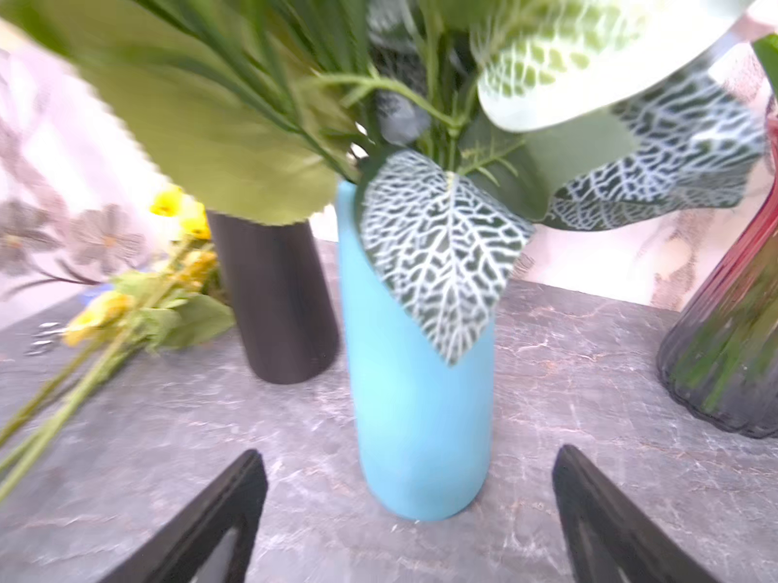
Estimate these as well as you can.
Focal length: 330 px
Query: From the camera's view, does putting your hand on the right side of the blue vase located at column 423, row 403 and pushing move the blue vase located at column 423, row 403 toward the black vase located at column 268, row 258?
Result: yes
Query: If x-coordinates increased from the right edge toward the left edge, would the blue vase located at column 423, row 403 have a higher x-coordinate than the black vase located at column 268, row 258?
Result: no
